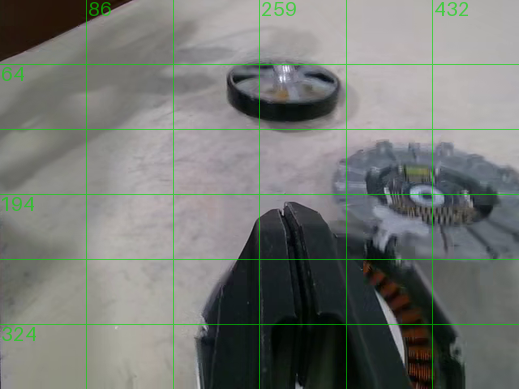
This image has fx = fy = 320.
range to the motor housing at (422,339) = 10.8 centimetres
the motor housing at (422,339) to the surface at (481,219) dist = 6.3 centimetres
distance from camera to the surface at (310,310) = 6.0 centimetres
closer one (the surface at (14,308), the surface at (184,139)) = the surface at (14,308)
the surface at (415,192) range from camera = 15.7 centimetres
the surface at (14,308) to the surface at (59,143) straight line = 15.9 centimetres
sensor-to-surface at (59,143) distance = 28.3 centimetres
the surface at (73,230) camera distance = 20.8 centimetres
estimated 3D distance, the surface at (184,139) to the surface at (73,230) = 10.1 centimetres
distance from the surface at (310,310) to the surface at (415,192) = 12.0 centimetres
